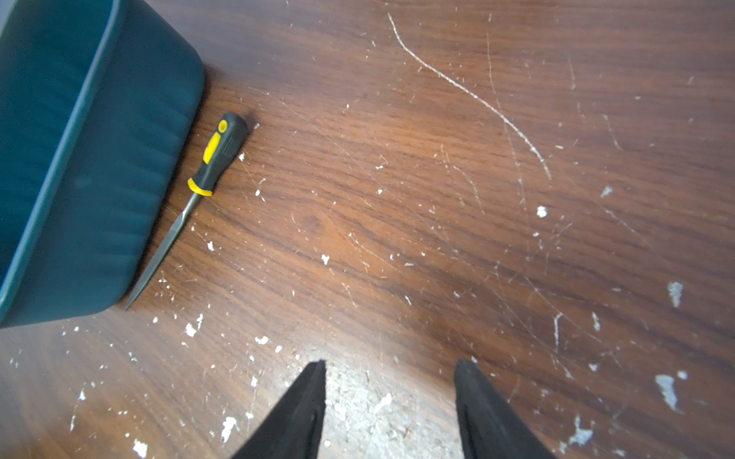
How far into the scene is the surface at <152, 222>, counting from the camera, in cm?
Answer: 21 centimetres
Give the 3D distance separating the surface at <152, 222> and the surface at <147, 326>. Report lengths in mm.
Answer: 78 millimetres
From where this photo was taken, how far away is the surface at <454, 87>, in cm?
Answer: 16 centimetres
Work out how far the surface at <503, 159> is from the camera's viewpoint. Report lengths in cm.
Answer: 14 centimetres
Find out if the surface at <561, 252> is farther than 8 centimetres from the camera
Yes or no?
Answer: Yes
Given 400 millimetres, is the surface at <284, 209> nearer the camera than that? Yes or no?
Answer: Yes
